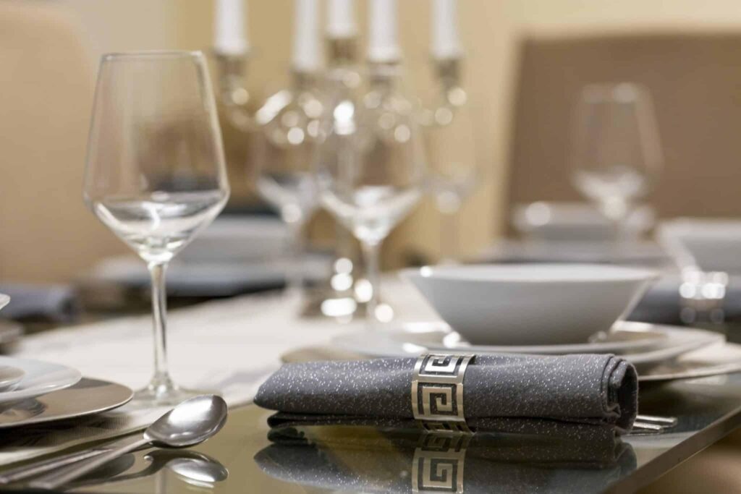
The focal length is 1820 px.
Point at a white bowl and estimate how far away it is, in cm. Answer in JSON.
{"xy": [530, 299], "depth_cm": 120.4}
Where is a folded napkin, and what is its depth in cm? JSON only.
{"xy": [483, 393], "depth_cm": 103.9}
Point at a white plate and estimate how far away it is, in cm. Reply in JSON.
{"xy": [449, 343], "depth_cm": 126.9}
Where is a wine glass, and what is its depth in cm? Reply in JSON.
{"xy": [155, 170], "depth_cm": 118.1}
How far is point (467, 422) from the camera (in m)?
1.048
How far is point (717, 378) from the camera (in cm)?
121.6
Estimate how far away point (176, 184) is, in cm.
118.6
